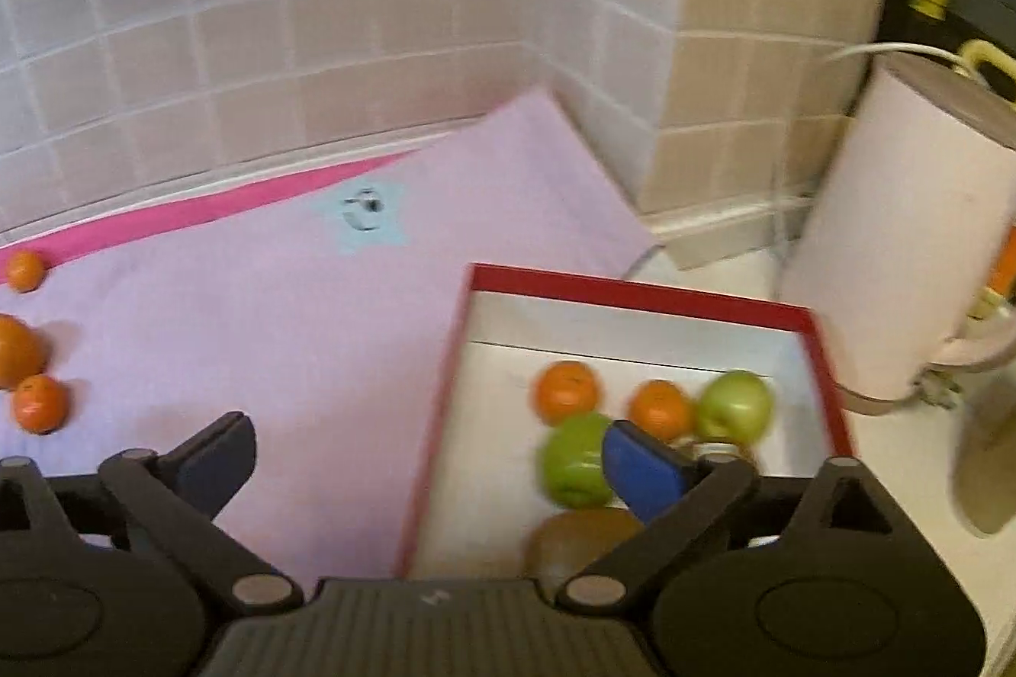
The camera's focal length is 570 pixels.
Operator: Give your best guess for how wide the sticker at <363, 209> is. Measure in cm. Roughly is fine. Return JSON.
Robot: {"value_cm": 6}
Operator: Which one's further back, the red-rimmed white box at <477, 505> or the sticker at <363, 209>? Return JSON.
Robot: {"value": "sticker"}
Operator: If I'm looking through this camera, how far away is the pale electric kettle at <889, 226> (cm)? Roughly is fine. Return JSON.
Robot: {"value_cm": 28}
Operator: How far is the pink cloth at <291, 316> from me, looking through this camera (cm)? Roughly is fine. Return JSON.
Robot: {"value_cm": 39}
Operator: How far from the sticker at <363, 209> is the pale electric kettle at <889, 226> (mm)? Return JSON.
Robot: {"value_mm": 387}
